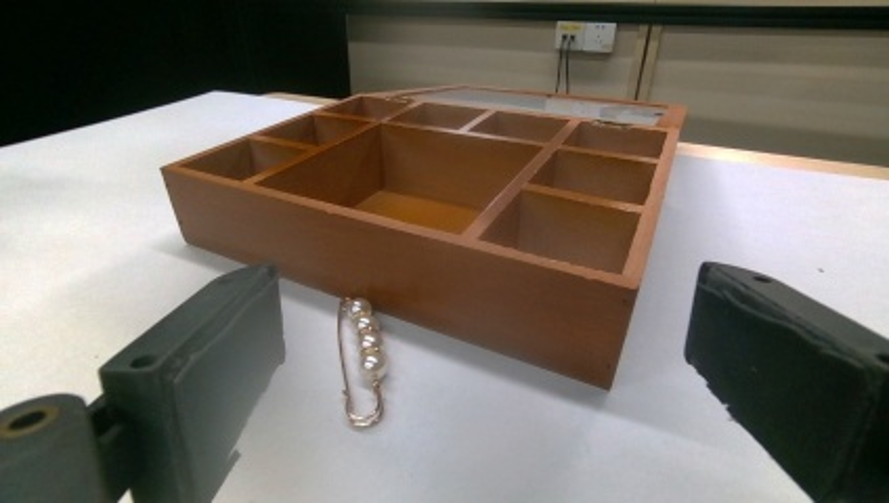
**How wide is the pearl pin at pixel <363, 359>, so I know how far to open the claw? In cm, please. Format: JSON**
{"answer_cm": 1.8}

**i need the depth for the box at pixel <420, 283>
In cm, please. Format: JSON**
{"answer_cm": 20.2}

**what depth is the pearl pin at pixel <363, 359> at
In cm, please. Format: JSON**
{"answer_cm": 19.6}

